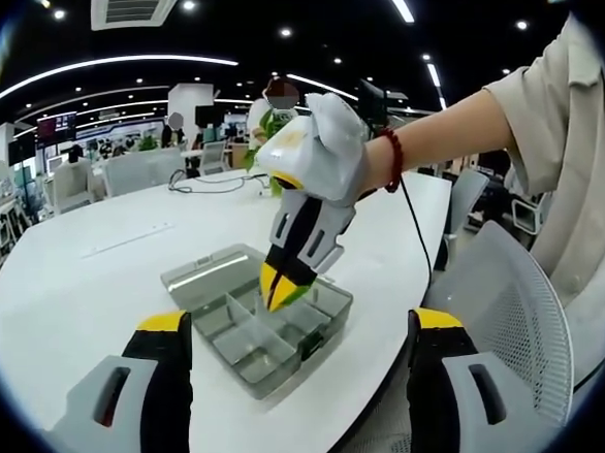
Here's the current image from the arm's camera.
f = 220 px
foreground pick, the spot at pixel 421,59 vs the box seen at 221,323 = box seen at 221,323
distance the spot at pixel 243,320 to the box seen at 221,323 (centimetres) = 3.6
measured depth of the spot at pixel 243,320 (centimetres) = 23.2
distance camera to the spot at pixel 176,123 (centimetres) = 315.2
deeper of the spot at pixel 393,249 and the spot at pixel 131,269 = spot at pixel 393,249
